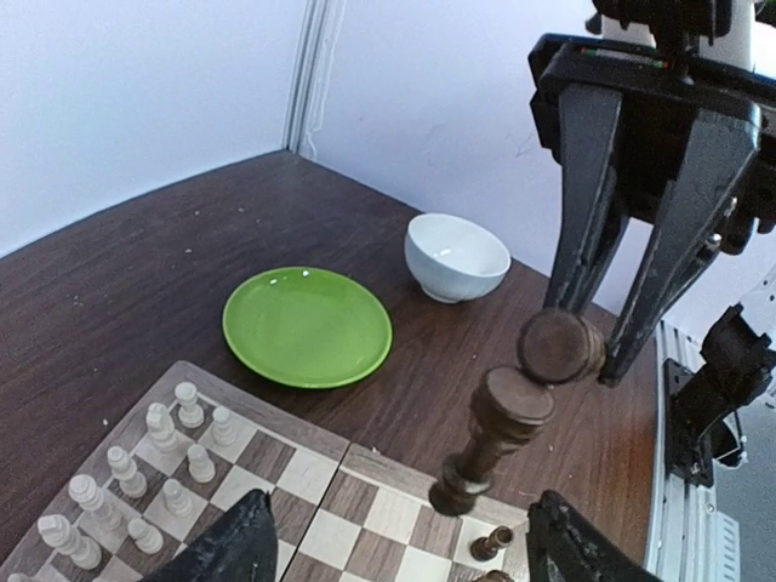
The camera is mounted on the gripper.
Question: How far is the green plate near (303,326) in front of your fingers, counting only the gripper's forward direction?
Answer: 26 cm.

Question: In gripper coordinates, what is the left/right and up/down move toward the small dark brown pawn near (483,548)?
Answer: Right by 5 cm, then down by 14 cm.

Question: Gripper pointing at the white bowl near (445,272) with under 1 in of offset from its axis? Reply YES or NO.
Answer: NO.

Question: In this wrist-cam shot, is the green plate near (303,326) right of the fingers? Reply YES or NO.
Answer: NO.

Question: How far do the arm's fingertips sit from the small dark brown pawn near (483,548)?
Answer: 16 cm.

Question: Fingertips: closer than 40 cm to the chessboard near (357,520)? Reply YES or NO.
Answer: YES.

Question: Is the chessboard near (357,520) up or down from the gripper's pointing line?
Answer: Down.

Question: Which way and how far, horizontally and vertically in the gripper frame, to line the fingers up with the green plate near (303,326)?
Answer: Left by 9 cm, then down by 8 cm.

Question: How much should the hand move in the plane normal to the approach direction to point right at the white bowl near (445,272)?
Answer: Right by 4 cm, then down by 5 cm.

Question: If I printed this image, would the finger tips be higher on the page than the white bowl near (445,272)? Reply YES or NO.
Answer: NO.

